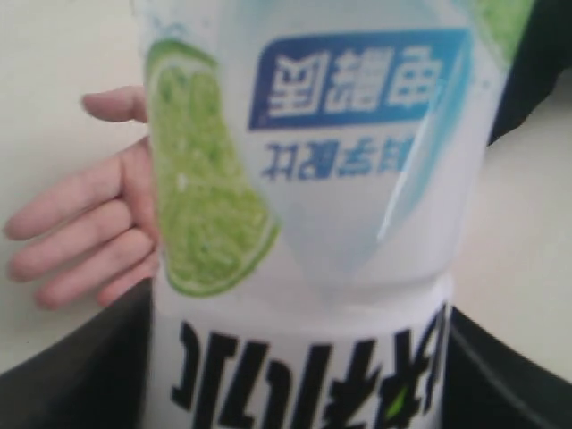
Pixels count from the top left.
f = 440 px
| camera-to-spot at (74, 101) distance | 0.309 m. |
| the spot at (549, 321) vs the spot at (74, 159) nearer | The spot at (74, 159). |
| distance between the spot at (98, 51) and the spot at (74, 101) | 0.044 m. |
